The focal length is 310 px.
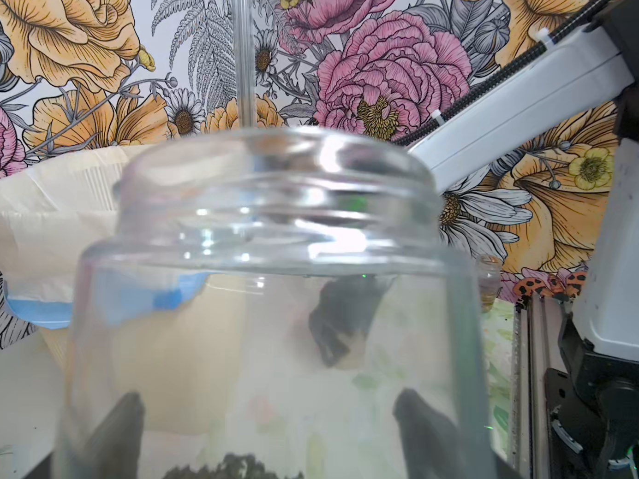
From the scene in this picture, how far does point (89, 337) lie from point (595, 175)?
754 mm

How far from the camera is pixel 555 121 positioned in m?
0.304

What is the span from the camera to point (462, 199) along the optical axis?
2.325 ft

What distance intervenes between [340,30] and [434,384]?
73.8cm

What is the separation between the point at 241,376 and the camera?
101 millimetres

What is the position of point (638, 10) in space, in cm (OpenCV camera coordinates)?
(22.6, -15.5, 25.8)

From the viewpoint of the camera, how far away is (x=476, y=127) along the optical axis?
1.051 feet

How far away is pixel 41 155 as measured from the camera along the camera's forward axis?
45.4cm

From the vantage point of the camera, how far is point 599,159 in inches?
23.39

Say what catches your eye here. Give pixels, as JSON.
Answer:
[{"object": "glass jar", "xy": [272, 300]}]

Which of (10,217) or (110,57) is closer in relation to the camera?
(10,217)

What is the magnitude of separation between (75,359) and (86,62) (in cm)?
60.2

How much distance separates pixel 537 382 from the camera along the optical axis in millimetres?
511

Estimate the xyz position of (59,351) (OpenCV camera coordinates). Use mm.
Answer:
(-280, 114, 299)

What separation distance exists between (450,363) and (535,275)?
2.169ft

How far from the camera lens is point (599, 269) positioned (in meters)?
0.347

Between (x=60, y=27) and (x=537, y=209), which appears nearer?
(x=60, y=27)

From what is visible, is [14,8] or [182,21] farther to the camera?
[182,21]
